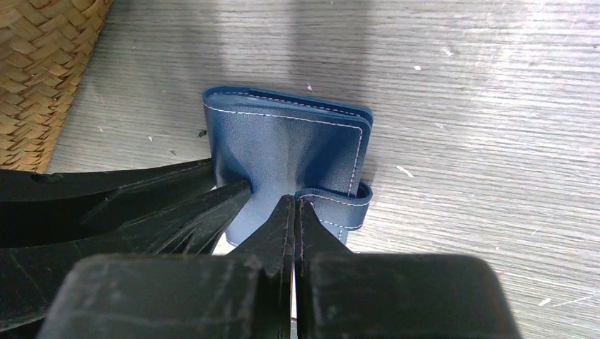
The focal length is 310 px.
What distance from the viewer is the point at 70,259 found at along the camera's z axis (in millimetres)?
89

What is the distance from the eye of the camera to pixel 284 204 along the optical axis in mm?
129

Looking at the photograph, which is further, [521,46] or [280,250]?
[521,46]

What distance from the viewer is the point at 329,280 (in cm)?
3.3

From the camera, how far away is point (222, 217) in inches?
6.09

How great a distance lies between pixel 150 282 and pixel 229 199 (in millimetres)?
120

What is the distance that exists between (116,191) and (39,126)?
77mm

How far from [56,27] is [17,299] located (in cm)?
9.5

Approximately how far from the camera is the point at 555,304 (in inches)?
7.03

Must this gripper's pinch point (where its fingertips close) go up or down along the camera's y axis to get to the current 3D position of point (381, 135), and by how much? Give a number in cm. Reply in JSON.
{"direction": "up", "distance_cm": 3.3}

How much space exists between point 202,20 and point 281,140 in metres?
0.061

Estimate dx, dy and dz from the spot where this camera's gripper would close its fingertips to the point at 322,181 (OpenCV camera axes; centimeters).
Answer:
(1.3, -1.2, 0.1)

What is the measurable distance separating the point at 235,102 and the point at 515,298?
0.198m

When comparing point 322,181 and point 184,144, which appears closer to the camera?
point 322,181

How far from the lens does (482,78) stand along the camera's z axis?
0.116 metres

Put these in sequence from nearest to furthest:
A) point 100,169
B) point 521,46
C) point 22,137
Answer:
1. point 521,46
2. point 22,137
3. point 100,169

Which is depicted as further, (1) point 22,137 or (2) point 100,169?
(2) point 100,169

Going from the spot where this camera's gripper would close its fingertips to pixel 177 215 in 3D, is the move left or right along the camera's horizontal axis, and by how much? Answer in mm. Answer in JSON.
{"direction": "left", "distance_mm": 48}

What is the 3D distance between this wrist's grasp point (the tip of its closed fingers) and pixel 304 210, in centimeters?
2.8

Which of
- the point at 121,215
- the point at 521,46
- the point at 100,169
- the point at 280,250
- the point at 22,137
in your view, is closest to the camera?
the point at 280,250

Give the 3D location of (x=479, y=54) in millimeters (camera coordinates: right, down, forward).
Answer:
(65, -43, 111)

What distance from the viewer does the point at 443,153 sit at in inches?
5.48

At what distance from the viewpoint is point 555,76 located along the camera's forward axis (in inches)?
4.32

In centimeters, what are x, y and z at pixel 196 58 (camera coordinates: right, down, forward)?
(-4.9, -5.2, 14.1)

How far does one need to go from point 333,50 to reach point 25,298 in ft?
0.404

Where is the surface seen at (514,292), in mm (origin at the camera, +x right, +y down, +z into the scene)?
(127, 73, 181)

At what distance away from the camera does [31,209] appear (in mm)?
101
